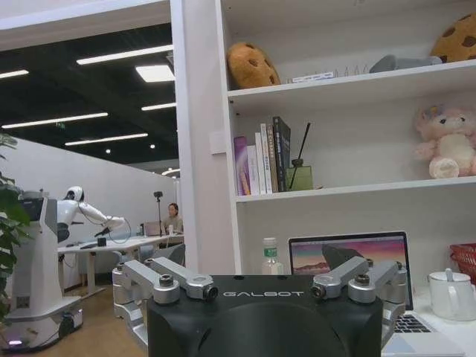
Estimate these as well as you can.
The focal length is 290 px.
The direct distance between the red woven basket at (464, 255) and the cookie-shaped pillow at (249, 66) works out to 92.3cm.
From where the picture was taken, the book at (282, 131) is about 100.2cm away.
